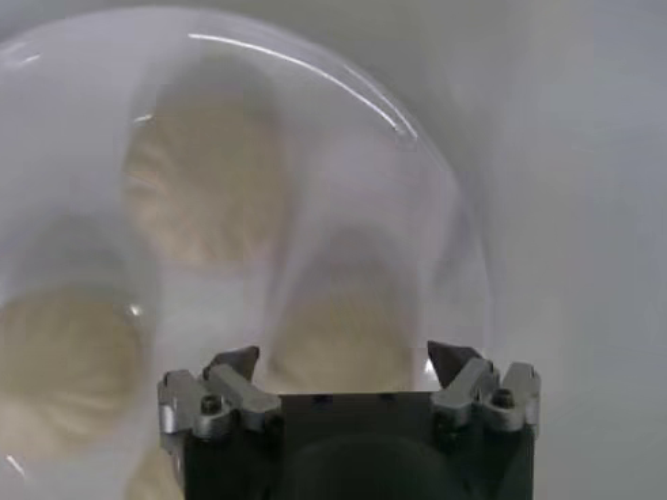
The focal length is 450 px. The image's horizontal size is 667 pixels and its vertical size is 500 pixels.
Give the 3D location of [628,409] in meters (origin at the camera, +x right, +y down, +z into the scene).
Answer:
(0.194, 0.105, 0.290)

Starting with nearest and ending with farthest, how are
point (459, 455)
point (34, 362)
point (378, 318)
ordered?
point (459, 455), point (34, 362), point (378, 318)

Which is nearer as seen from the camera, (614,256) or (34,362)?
(34,362)

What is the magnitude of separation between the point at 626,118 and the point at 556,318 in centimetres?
13.5

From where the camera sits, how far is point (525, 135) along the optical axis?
27.2 centimetres

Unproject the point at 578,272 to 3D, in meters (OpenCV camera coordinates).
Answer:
(0.154, 0.014, 0.281)

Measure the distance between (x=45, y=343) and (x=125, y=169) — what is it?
0.09 m

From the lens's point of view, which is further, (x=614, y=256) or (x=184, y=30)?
(x=614, y=256)

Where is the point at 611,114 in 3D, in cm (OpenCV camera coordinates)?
(17.6, -8.5, 28.1)

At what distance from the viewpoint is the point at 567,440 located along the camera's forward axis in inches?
11.09

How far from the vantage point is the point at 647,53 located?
0.931 ft

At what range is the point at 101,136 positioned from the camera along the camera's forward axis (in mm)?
226

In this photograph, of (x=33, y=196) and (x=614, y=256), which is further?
(x=614, y=256)

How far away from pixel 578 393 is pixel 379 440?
0.21m

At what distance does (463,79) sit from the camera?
26.5cm

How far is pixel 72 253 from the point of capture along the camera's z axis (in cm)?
23.0

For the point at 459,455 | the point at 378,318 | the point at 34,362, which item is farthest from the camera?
the point at 378,318

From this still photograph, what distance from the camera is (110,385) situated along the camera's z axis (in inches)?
8.46

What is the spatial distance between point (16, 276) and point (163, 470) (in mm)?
126

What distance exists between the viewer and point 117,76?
0.722ft

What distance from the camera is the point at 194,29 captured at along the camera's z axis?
22.0cm

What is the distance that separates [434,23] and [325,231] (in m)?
0.14

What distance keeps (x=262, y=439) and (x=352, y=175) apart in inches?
6.00
